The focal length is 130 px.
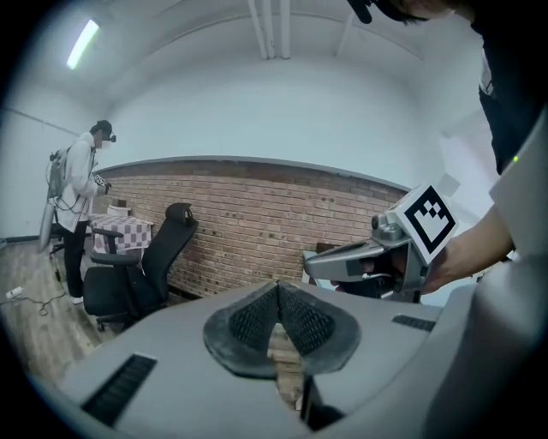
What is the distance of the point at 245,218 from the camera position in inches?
42.13

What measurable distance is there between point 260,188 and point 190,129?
90.6 centimetres

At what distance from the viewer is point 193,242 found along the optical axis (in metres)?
1.102

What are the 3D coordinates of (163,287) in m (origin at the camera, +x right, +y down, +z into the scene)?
(-0.737, 0.466, 0.641)

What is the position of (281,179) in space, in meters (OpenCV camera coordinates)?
(0.049, -0.313, 1.050)

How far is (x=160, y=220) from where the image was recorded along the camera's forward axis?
1.130 m

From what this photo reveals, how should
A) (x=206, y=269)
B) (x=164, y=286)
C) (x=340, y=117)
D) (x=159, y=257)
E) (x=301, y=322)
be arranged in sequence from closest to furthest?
(x=301, y=322) → (x=164, y=286) → (x=159, y=257) → (x=340, y=117) → (x=206, y=269)

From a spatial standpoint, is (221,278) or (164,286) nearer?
(164,286)

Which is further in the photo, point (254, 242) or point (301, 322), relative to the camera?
point (254, 242)

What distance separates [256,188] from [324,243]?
0.725 metres

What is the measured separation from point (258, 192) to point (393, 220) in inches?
39.32

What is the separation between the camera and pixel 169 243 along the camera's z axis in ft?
2.541

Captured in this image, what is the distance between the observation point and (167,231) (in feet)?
2.871

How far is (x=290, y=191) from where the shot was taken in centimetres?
104.6

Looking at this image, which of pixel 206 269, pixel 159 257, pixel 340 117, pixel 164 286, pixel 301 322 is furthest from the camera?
pixel 206 269

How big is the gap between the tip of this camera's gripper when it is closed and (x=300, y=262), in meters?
1.008

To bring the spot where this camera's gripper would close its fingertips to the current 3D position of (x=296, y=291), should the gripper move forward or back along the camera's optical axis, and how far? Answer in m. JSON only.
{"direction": "back", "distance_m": 0.019}

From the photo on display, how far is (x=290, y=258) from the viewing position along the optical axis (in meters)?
1.048

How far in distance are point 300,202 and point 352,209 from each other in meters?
0.452

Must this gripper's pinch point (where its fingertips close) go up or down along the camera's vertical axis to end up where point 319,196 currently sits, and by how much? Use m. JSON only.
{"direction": "up", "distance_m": 0.223}

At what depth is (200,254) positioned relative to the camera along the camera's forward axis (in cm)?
109.8

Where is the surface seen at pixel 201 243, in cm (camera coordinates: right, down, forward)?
(-68.0, 23.7, 109.6)

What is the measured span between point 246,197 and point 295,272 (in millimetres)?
757

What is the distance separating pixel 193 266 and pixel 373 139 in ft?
6.658

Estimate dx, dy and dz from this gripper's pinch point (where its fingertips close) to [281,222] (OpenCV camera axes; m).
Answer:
(0.040, -0.012, 0.942)

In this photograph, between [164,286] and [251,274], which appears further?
[251,274]

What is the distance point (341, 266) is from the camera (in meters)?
0.137
